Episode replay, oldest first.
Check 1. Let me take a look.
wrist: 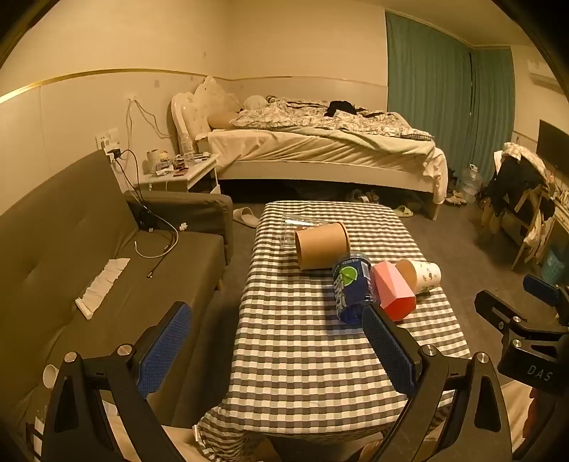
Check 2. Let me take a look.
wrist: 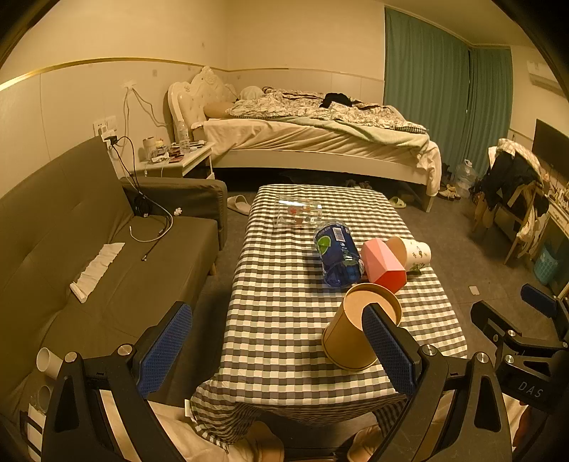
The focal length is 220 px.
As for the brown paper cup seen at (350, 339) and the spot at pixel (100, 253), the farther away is the spot at pixel (100, 253).
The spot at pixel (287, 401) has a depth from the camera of 21.2 centimeters.
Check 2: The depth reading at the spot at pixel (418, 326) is 28.0 centimeters.
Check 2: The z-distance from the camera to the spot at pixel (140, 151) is 108.1 centimeters.
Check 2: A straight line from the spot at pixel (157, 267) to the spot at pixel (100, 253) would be 32.7 centimeters long.
